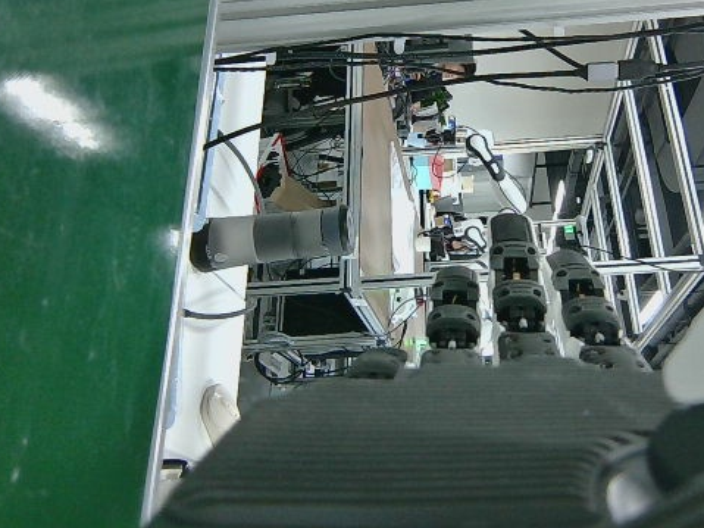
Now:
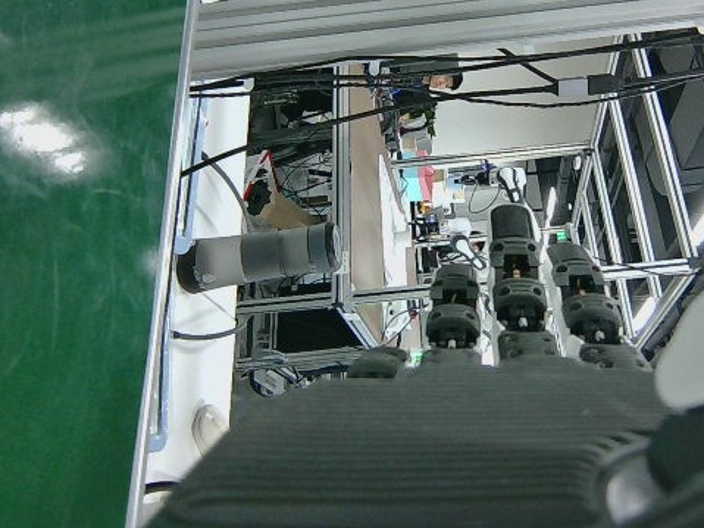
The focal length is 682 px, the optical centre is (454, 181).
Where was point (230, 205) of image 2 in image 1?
[243, 185]
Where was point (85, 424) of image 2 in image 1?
[105, 396]
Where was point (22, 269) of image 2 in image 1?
[45, 232]
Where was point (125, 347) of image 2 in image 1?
[146, 319]
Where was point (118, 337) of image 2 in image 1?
[139, 308]
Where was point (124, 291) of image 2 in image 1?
[146, 261]
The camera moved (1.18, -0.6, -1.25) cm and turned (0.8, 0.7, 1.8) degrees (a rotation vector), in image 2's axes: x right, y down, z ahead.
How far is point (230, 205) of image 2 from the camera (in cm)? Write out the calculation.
In image 1: (243, 185)
Lens distortion: small
Without the rotation = (243, 185) rotated by (-0.8, -0.7, -1.8) degrees = (234, 201)
Shift in x = 234 - 230 = 4 px, too small to triangulate
Estimated depth ≈ 117.7 cm
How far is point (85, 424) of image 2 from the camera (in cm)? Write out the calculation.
In image 1: (105, 396)
Lens distortion: small
Without the rotation = (105, 396) rotated by (-0.8, -0.7, -1.8) degrees = (100, 419)
Shift in x = 100 - 85 = 15 px
Pixels from centre = 100 - 454 = -354 px
Depth = (focal length × move right - pixels from centre × move ahead) / shift = (682 × 1.18 - (-354) × (-1.25)) / 15 = (804.76 - 442.5) / 15 = 362.26 / 15 = 24.2 cm
